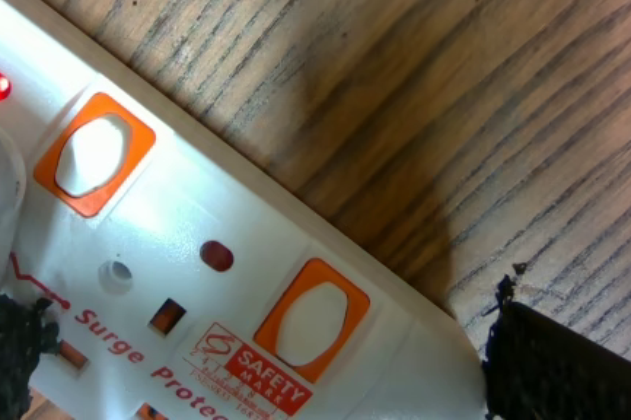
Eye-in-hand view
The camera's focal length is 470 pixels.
Question: sideways offset the orange-framed switch near (316, 279) vs gripper
(in inches) Return JSON. Positive means right.
Answer: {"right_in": 0.4}

